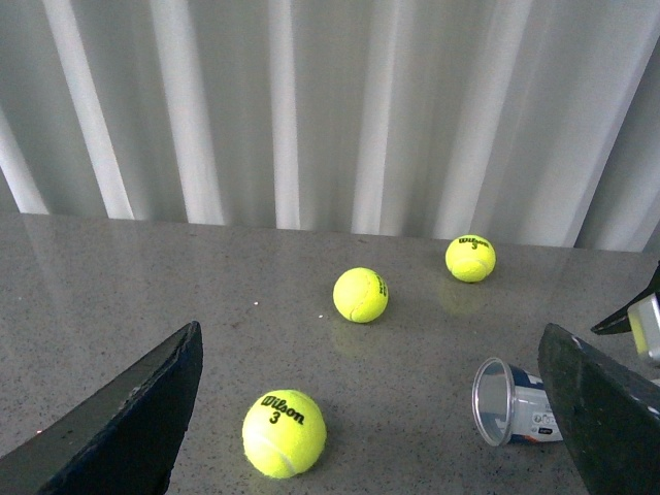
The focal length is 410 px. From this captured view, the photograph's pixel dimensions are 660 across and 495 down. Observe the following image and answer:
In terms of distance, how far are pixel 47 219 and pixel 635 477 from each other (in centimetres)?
82.8

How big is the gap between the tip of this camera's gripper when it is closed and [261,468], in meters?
0.268

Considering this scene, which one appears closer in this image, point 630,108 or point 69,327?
point 69,327

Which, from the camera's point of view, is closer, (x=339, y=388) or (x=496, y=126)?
(x=339, y=388)

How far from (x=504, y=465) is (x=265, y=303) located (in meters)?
0.319

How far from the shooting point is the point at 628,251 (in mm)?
721

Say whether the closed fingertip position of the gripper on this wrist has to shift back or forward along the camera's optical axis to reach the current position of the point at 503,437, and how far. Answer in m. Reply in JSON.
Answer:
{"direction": "forward", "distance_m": 0.229}

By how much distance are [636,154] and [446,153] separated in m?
0.290

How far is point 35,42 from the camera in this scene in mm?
576

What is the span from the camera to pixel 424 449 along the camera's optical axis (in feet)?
1.215

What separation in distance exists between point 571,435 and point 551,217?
0.675m

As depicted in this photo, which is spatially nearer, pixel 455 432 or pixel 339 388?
pixel 455 432

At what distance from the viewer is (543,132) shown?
2.022 feet

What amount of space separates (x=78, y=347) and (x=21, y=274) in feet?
0.642

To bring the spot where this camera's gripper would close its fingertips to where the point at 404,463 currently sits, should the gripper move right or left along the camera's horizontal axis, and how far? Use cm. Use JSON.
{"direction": "right", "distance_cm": 5.7}

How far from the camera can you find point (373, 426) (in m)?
0.388

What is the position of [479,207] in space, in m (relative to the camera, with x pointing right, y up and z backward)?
(0.246, 0.075, -0.675)

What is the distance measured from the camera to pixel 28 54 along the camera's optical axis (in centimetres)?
58.7

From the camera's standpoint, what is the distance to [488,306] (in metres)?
0.562

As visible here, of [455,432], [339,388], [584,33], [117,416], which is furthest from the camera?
[584,33]

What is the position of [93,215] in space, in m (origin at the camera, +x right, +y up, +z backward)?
(-0.431, 0.070, -0.746)

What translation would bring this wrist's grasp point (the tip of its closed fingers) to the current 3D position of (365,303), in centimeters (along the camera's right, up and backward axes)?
(3.3, -3.7, -37.9)

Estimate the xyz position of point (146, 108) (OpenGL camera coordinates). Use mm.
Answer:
(-281, 223, -629)

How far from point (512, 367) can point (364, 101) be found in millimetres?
412

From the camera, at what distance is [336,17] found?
0.540 metres

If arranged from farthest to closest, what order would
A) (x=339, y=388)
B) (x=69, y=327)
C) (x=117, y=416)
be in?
1. (x=69, y=327)
2. (x=339, y=388)
3. (x=117, y=416)

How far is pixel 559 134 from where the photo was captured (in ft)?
2.015
